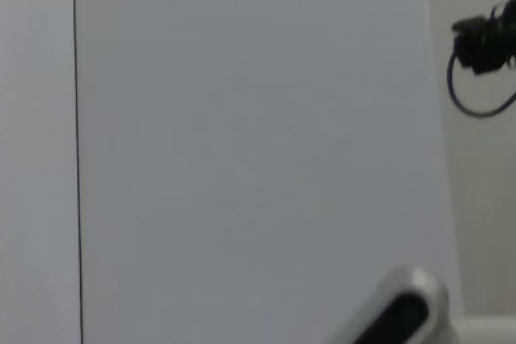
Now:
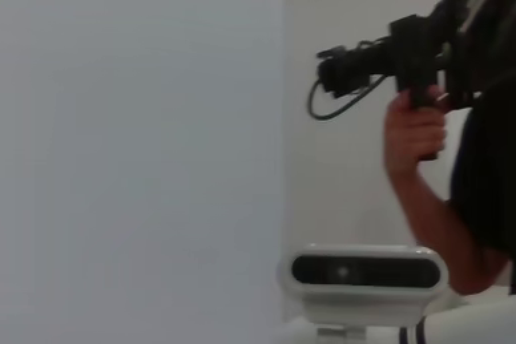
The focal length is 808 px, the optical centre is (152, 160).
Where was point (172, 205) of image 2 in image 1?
[327, 219]
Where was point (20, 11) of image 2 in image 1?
[143, 33]
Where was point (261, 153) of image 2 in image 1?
[421, 153]
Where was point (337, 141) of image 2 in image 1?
[486, 136]
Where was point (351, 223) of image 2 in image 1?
[514, 224]
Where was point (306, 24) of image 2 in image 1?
[436, 15]
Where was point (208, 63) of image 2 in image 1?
[349, 61]
